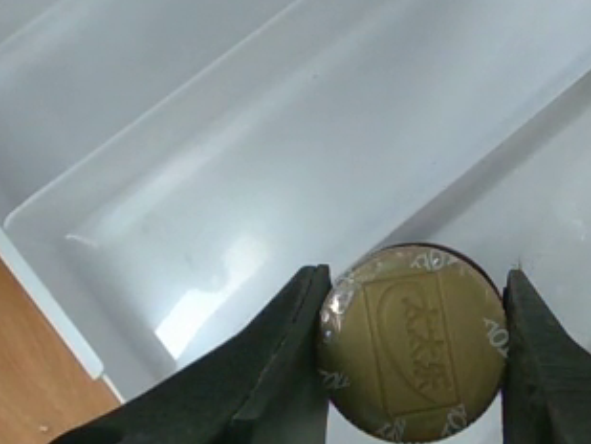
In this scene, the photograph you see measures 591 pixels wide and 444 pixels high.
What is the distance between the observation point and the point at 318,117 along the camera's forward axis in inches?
12.01

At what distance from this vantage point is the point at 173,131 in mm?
303

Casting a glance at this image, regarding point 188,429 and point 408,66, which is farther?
point 408,66

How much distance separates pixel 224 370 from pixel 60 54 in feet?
0.820

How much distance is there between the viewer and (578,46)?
0.970 ft

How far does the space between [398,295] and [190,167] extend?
0.653 feet

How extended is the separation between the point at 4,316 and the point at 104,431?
0.243m

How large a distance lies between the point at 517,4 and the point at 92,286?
0.605 ft

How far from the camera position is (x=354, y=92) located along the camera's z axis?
0.305 m

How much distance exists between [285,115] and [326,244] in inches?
1.96

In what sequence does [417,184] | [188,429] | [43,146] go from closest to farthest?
[188,429]
[417,184]
[43,146]

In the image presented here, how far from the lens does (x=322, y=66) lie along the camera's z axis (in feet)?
1.010

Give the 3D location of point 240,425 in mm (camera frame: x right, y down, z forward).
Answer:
(-5, 21, 89)

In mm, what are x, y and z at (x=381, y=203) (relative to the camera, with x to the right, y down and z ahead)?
(32, -7, 297)

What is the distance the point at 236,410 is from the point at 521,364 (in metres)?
0.037

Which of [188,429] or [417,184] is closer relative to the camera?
[188,429]

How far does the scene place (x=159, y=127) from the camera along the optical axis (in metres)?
0.298

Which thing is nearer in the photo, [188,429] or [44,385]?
[188,429]

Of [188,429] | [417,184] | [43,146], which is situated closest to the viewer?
[188,429]

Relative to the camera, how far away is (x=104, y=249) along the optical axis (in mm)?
309

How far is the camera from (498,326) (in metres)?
0.119

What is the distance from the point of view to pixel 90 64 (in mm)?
324

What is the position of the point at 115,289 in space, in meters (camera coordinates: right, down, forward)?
(-0.061, 0.023, 0.305)
